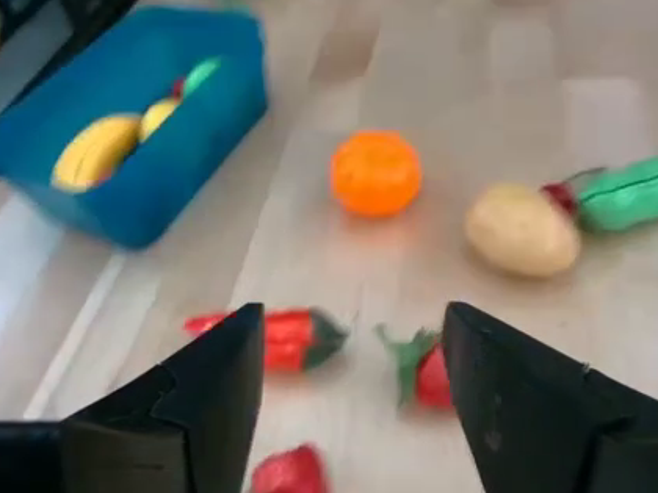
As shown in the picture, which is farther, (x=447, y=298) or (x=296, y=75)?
(x=296, y=75)

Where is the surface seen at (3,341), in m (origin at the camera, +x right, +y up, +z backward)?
(-0.195, -0.057, -0.292)

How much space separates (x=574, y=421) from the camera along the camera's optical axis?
2.43 inches

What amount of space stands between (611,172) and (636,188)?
0.056ft

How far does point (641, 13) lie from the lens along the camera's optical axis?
1.313 feet

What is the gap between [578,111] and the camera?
1.120ft

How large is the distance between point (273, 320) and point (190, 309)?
0.068 meters

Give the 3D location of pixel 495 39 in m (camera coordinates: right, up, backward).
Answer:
(0.132, 0.165, -0.408)

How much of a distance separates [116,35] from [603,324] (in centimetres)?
38.6

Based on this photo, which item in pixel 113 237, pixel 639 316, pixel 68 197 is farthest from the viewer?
pixel 113 237

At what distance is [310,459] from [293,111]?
10.42 inches

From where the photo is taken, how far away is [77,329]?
0.290 meters

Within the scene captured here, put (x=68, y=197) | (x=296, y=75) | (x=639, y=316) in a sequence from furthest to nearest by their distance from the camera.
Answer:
(x=296, y=75) > (x=68, y=197) > (x=639, y=316)

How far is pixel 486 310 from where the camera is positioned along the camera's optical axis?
26.2cm

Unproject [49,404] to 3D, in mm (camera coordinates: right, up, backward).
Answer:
(-149, -84, -262)

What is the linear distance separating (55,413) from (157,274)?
3.70 inches

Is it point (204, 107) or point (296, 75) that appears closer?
point (204, 107)

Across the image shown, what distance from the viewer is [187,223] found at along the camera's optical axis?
33.2cm

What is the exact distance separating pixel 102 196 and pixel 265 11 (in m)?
0.311

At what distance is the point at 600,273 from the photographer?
265mm

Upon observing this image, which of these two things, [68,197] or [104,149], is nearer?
[68,197]

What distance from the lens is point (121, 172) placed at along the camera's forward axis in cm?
27.4

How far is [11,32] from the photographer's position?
97.93 inches
